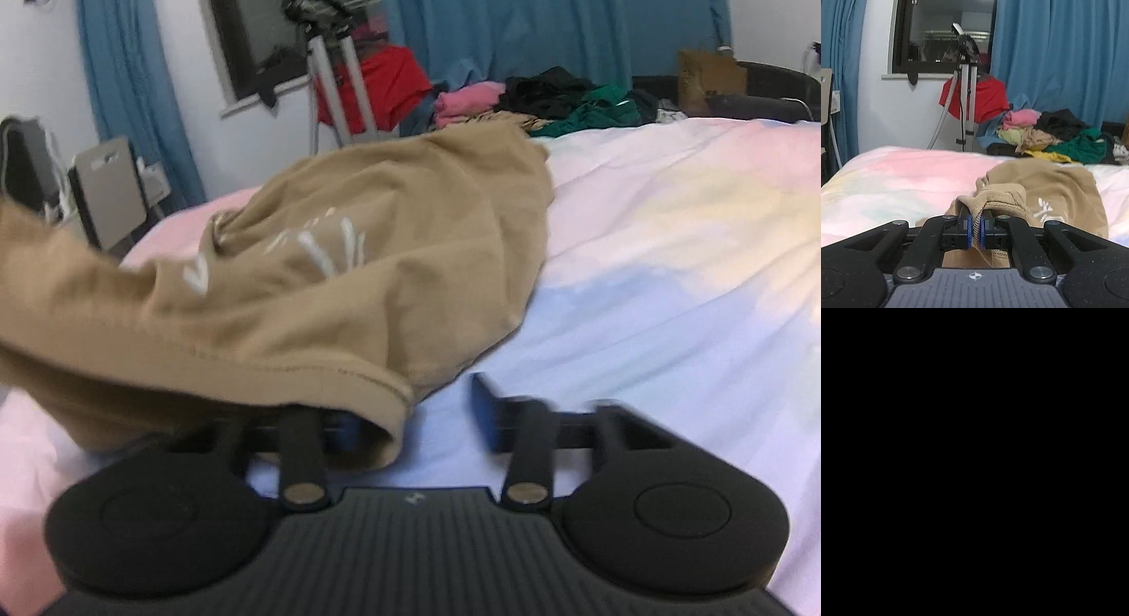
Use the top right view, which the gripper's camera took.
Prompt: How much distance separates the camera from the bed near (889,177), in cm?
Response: ~49.0 centimetres

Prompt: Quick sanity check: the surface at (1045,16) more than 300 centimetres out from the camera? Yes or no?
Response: no

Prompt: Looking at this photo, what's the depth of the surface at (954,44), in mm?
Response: ~1660 millimetres

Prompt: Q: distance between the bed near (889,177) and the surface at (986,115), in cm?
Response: ~96.2 centimetres

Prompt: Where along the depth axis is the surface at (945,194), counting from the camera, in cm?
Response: ~46.6 centimetres

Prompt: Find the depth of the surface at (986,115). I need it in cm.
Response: ~136.9 centimetres

